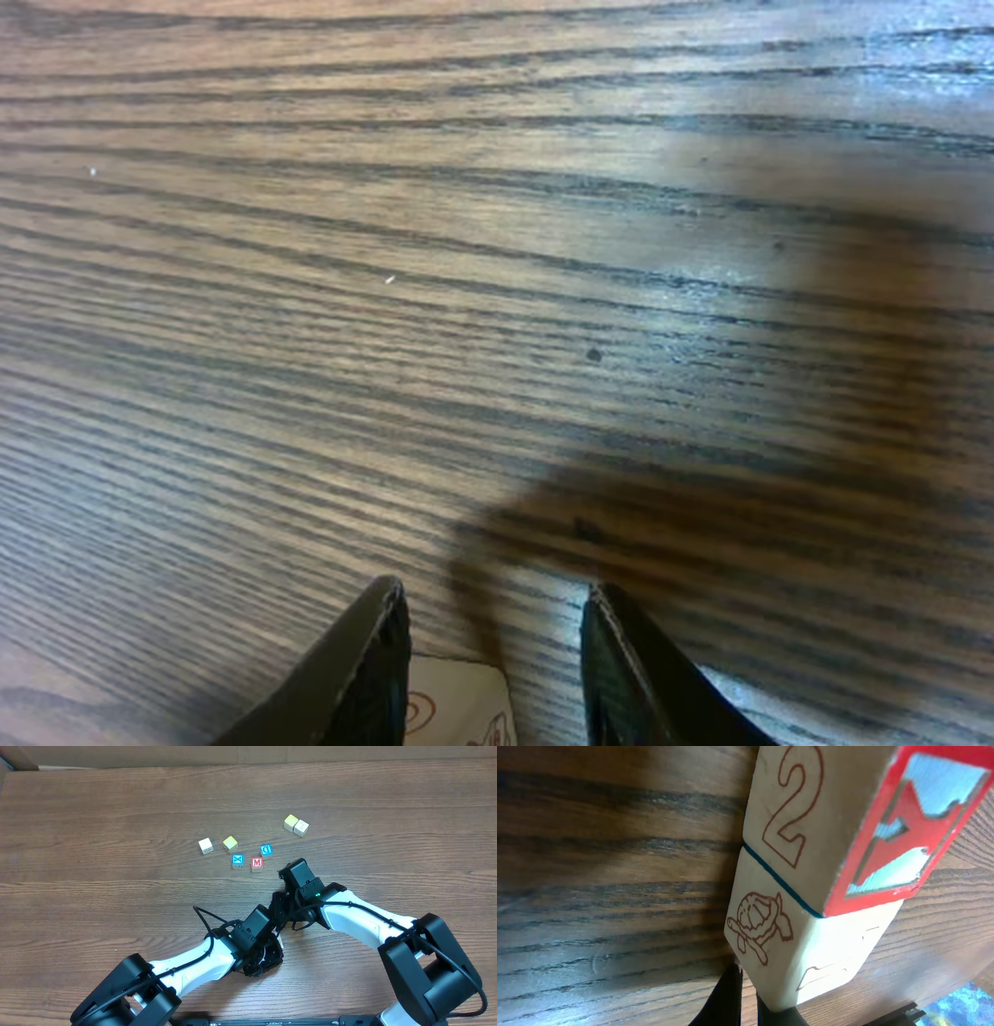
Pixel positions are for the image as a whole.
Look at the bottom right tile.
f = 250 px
Which way should the end effector shift to line up with the pale wooden block near (808,816), left or right?
right

Say the move that gets the fingers lined up with the turtle drawing near (757,924).
0.4 cm to the right, then 3.6 cm up

Up-down offset from the TCP line to the pale wooden block near (808,816), per the wrist camera?
6.4 cm up

